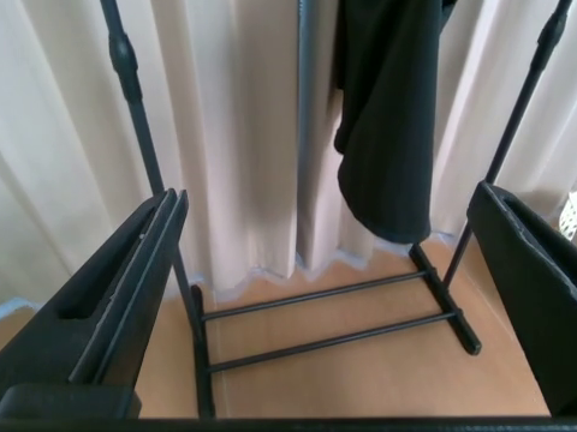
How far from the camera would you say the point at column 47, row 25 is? 0.755 m
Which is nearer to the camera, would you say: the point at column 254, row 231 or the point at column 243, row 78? The point at column 243, row 78
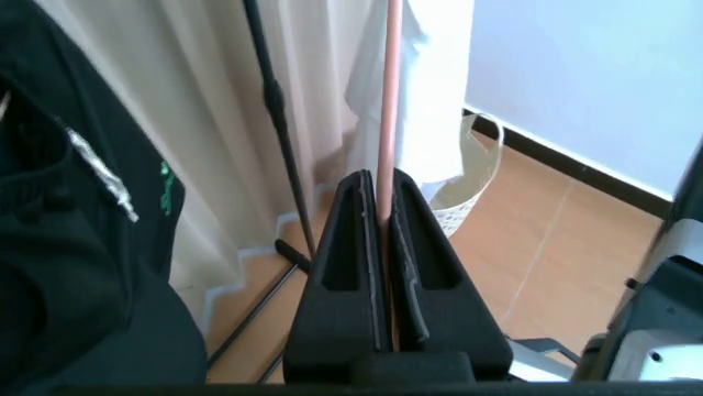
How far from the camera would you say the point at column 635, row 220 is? 1.359 m
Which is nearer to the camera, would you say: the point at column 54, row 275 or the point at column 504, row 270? The point at column 54, row 275
